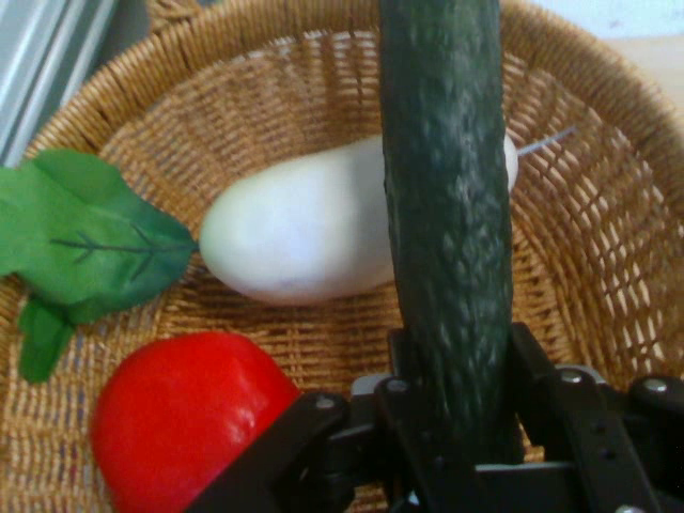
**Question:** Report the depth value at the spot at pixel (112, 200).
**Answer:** From where the picture was taken, the spot at pixel (112, 200) is about 23.4 centimeters away.

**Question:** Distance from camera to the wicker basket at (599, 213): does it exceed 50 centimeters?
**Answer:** no

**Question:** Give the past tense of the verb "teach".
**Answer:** The past tense of "teach" is "taught".

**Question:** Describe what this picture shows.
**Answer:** A black gripper holds a dark green cucumber over a wicker basket containing a white radish with green leaves and a red, tomato-like item.

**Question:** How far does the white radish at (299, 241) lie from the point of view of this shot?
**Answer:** The estimated depth of the white radish at (299, 241) from the camera is 23.8 centimeters.

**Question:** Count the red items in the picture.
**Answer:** Just one

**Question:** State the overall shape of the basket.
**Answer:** Round

